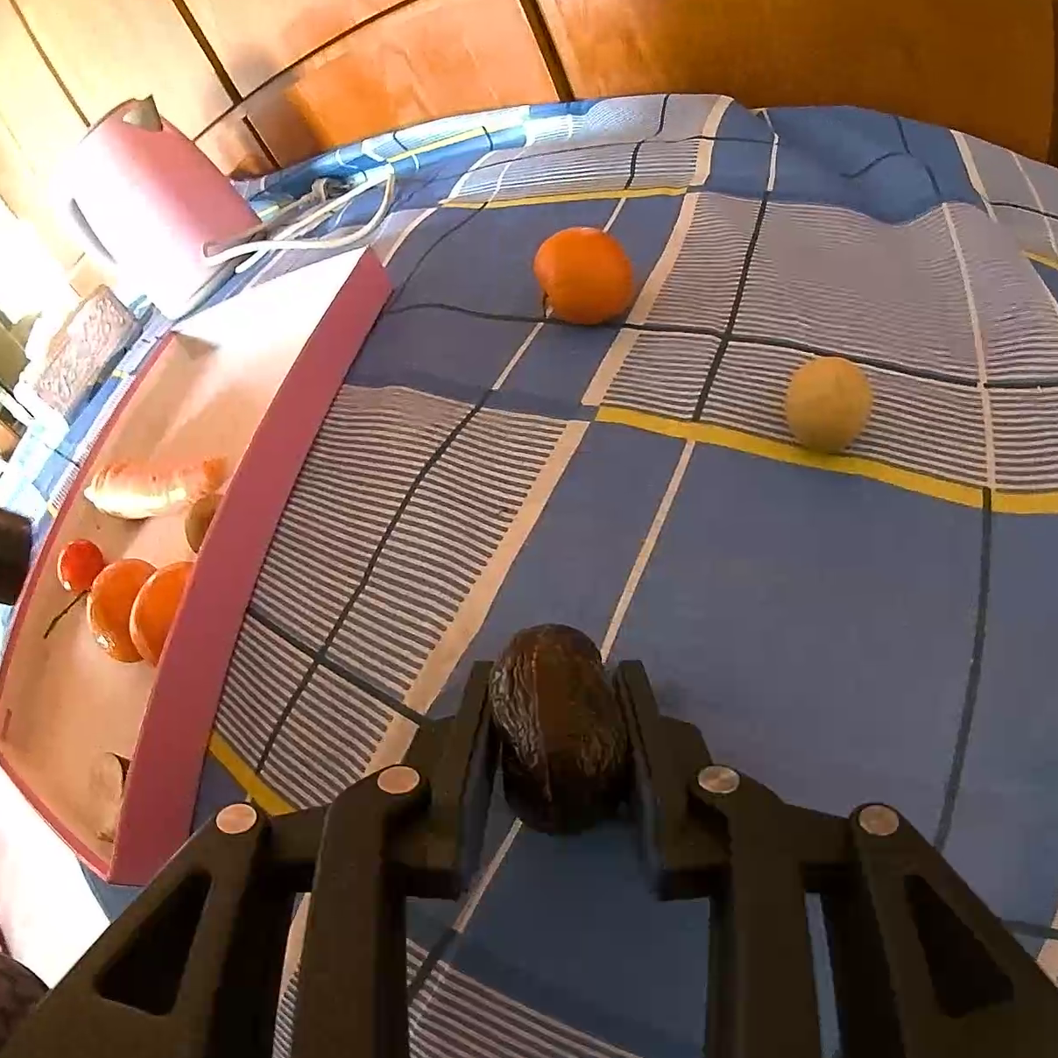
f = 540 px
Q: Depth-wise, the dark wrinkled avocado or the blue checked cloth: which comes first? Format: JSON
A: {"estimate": "dark wrinkled avocado"}
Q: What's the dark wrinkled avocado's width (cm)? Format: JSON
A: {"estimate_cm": 2.4}
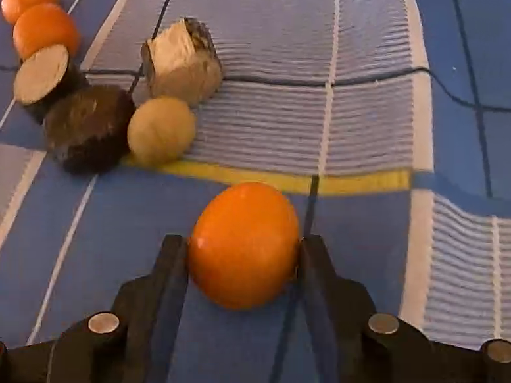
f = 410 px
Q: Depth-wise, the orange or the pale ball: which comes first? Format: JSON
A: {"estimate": "orange"}
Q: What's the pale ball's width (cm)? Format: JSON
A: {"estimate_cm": 2.8}
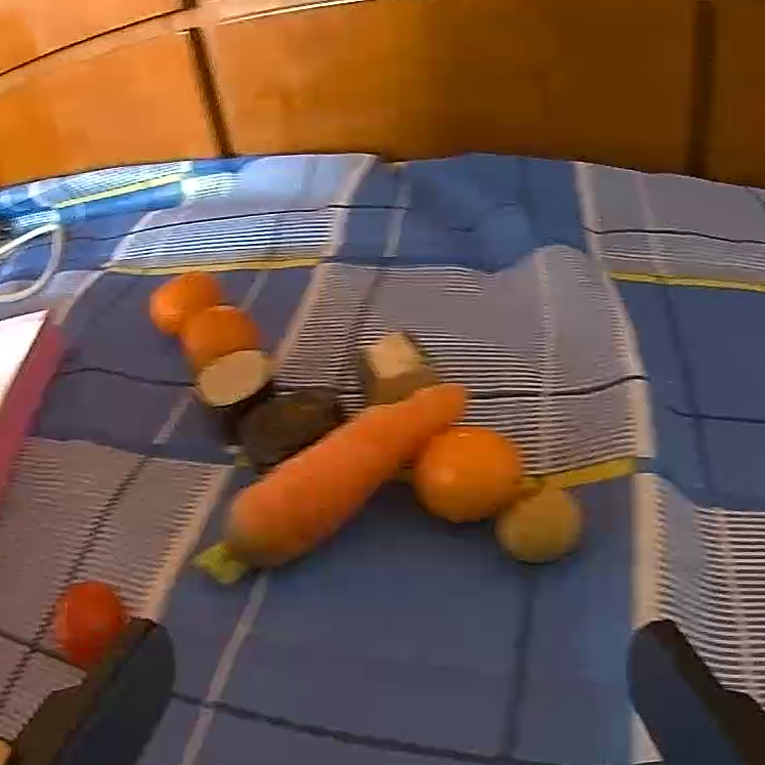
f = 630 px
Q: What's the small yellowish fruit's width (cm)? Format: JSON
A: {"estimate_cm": 3.0}
